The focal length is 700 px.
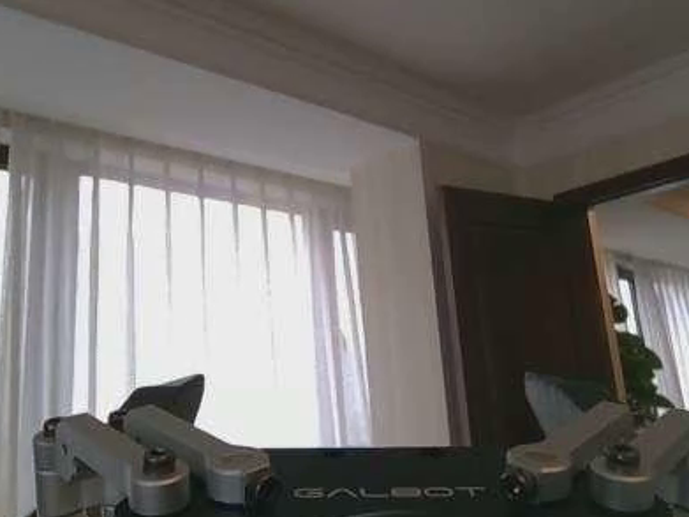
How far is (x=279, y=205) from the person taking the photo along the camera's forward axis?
11.234 feet

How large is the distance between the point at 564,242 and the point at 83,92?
198.2 cm

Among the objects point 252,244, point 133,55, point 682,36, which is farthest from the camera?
point 252,244

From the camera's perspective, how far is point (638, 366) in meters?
3.56

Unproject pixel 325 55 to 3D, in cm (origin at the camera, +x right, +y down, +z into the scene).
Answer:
(-6.7, -72.6, 245.8)

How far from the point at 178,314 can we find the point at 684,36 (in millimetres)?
2258

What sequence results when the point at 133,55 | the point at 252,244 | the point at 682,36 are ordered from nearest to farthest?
the point at 133,55 < the point at 682,36 < the point at 252,244

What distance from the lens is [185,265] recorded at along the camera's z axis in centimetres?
299.1

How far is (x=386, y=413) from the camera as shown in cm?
280.1

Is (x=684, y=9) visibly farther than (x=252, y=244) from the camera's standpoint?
No

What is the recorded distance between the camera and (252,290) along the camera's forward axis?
10.514 ft

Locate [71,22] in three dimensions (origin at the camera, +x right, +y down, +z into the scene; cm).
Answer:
(-74.6, -64.6, 185.7)

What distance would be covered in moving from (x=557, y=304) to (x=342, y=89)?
4.026 feet

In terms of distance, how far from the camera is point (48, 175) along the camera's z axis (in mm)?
2661

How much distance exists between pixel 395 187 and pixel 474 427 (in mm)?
997

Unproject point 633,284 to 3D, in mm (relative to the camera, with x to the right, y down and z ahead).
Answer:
(1662, 149, 4020)

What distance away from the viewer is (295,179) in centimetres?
353.6

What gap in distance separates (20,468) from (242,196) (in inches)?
59.04

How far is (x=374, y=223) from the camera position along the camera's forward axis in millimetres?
2946

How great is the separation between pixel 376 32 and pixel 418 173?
0.60 metres

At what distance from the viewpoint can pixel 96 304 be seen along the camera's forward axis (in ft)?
8.82

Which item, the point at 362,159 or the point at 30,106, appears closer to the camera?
the point at 30,106

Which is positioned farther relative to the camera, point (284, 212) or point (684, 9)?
point (284, 212)
